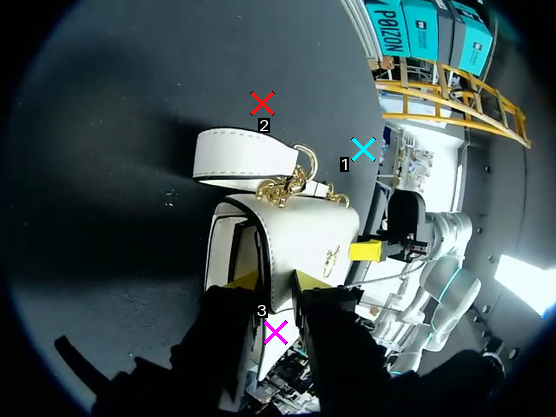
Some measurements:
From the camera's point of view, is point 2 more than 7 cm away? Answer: Yes.
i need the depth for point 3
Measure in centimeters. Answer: 10.3
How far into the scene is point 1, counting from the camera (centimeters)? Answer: 38.8
